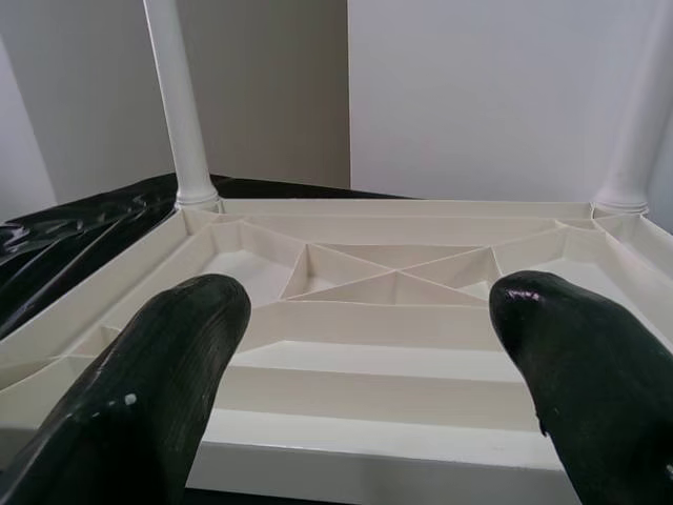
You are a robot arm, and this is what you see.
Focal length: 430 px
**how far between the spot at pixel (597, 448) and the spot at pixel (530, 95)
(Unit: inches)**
Approx. 18.1 inches.

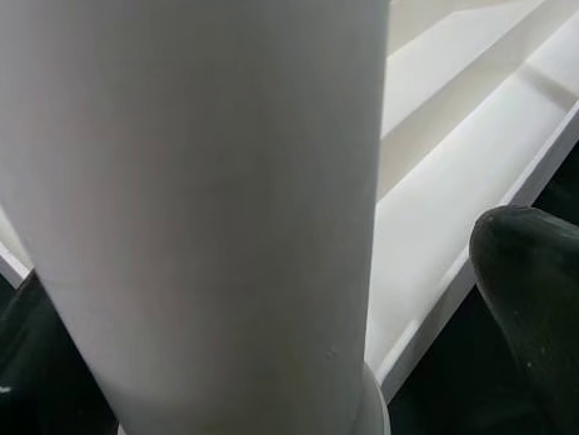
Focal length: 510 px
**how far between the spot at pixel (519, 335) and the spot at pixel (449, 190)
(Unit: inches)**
Approx. 4.2 inches.

